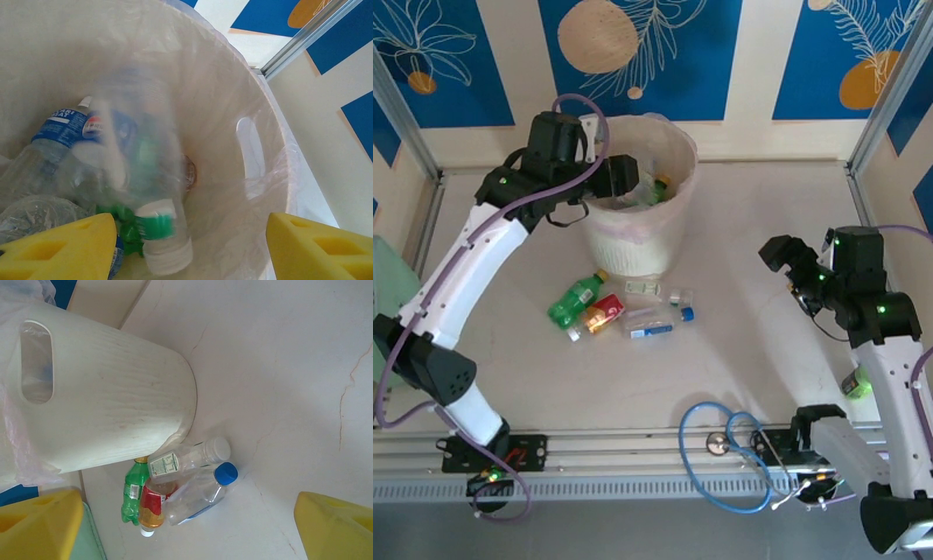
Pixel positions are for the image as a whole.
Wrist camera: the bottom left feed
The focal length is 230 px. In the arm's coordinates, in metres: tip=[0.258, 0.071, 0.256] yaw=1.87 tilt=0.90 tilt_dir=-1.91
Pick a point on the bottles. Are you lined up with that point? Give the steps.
Bottles: at (186, 458)
Spot straight below the gripper: (336, 452)
Error right in the picture ≈ -0.196 m
Error up in the picture ≈ -0.022 m
Picture right, in the arm's axes = (cos(yaw), sin(yaw)) = (cos(1.87), sin(1.87)) = (-0.295, 0.956)
Picture up, in the arm's axes = (-sin(yaw), cos(yaw)) = (-0.956, -0.295)
Move = error right * picture right + error up * picture up = -0.196 * (-0.295, 0.956) + (-0.022) * (-0.956, -0.295) = (0.079, -0.181) m
Goal = tip + move = (0.258, 0.071) + (0.079, -0.181) = (0.337, -0.110) m
Length of the move = sqrt(0.079^2 + (-0.181)^2) = 0.197 m
Lined up (within 0.02 m)? 0.197 >= 0.02, so no
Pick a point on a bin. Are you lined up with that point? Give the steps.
Bin: at (105, 397)
Spot straight below the gripper: (336, 452)
Error right in the picture ≈ -0.208 m
Error up in the picture ≈ 0.066 m
Picture right, in the arm's axes = (cos(yaw), sin(yaw)) = (cos(1.87), sin(1.87)) = (-0.295, 0.956)
Picture up, in the arm's axes = (-sin(yaw), cos(yaw)) = (-0.956, -0.295)
Move = error right * picture right + error up * picture up = -0.208 * (-0.295, 0.956) + 0.066 * (-0.956, -0.295) = (-0.002, -0.218) m
Goal = tip + move = (0.258, 0.071) + (-0.002, -0.218) = (0.256, -0.147) m
Length of the move = sqrt((-0.002)^2 + (-0.218)^2) = 0.218 m
Lined up (within 0.02 m)? 0.218 >= 0.02, so no
